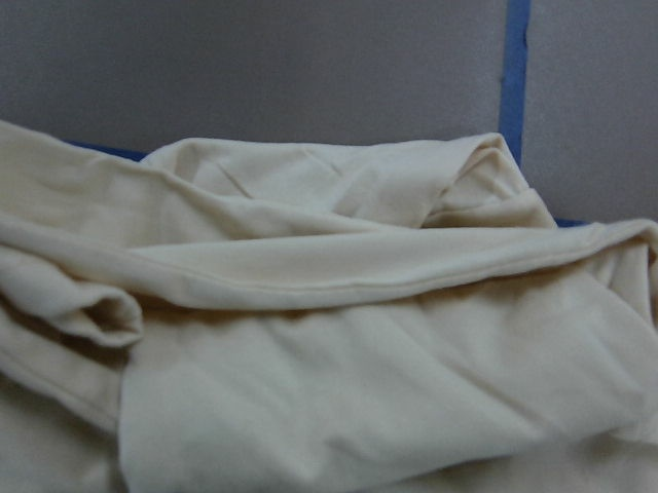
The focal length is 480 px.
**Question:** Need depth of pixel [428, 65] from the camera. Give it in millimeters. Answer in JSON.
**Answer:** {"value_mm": 199}

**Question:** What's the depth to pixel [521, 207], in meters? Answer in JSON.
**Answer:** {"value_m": 0.171}

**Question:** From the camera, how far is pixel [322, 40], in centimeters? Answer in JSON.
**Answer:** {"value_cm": 20.1}

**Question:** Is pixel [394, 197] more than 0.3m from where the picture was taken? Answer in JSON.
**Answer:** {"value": false}

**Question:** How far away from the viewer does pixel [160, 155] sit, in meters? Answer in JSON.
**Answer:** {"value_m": 0.169}

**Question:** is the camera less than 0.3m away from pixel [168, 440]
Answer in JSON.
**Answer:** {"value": true}

